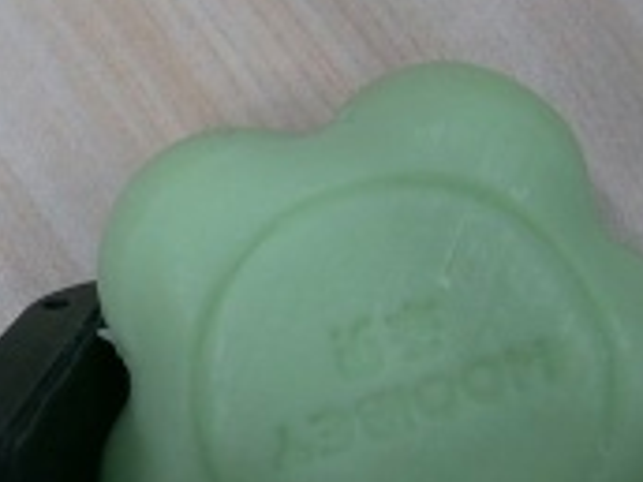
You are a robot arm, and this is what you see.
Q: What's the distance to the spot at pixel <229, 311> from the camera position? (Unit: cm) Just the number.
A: 6.6
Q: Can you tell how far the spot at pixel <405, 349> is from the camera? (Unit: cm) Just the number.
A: 6.5
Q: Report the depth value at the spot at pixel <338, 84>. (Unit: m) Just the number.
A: 0.112
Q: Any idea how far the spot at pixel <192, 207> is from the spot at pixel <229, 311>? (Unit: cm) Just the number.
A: 1.0
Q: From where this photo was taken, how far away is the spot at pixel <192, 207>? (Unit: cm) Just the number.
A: 6.9
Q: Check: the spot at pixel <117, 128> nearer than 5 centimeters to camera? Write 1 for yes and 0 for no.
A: 0
